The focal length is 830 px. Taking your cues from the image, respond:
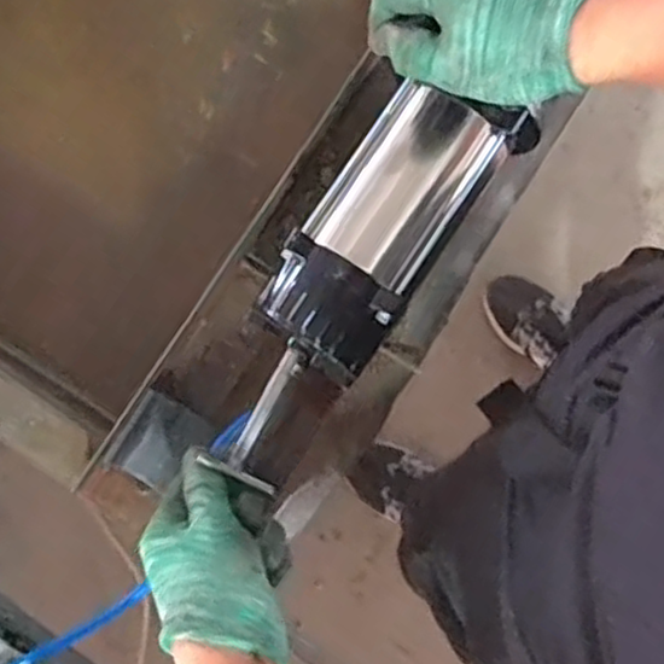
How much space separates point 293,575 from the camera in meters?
1.430

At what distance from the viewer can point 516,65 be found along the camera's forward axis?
0.440 meters

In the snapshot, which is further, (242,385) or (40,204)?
(40,204)

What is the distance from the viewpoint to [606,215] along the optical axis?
4.933ft

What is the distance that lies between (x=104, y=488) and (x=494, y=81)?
392 mm

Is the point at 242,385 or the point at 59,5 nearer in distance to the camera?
the point at 242,385

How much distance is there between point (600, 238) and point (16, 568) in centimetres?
115.5

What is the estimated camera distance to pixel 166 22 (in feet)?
2.828

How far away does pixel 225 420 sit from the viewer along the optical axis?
61.1 centimetres

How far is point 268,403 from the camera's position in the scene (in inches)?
21.49

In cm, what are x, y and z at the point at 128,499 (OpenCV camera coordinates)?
(-14.9, 11.8, 61.0)

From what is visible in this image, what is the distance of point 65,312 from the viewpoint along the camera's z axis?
77.9 centimetres

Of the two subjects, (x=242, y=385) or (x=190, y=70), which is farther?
(x=190, y=70)

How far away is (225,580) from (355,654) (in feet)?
3.324

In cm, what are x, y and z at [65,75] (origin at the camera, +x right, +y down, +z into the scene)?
(-28.4, -27.5, 84.6)

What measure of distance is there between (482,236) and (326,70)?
28.8 cm

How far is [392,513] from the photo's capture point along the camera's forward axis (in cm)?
137.4

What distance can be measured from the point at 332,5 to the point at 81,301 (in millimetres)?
404

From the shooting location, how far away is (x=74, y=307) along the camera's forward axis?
782mm

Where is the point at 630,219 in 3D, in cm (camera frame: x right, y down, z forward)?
(54.0, -21.3, 150.7)

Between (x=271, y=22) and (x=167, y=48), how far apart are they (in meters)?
0.117
